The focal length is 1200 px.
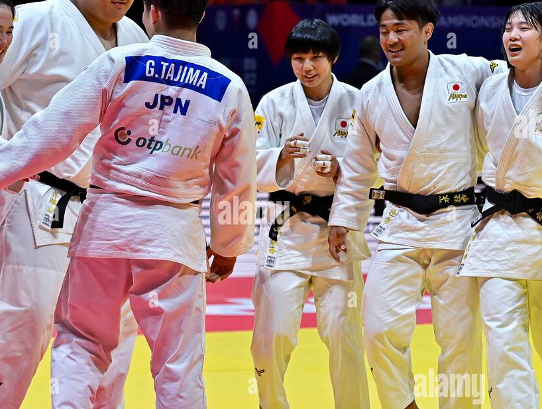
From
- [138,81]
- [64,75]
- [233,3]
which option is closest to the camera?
[138,81]

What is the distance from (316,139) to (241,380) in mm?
1749

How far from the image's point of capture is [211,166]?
14.3 ft

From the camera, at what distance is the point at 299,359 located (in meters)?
7.24

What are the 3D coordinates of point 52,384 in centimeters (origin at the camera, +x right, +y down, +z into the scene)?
(-73, 60, 398)

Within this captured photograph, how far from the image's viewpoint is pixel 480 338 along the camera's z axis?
504 centimetres

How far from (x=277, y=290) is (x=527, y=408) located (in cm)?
124

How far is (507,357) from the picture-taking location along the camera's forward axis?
471 cm

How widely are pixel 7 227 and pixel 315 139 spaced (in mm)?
1566

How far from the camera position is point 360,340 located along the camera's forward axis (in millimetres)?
5333

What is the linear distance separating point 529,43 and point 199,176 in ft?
5.28

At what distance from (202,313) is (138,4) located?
313 inches

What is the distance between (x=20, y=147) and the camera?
391 cm

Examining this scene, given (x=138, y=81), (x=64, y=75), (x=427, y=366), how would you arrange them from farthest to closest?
1. (x=427, y=366)
2. (x=64, y=75)
3. (x=138, y=81)

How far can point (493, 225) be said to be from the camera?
4.87 meters

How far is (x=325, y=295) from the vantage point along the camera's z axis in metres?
5.33

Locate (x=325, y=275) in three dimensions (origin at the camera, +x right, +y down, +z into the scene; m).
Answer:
(0.24, 0.32, 5.32)

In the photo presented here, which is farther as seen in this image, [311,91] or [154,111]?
[311,91]

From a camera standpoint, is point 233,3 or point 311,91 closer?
point 311,91

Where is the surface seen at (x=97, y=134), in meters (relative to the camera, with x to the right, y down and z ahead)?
(-0.70, -0.28, 4.84)

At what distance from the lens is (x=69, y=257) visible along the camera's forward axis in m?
4.10

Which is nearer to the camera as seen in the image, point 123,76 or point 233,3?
point 123,76

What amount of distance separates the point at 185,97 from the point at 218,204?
39 cm
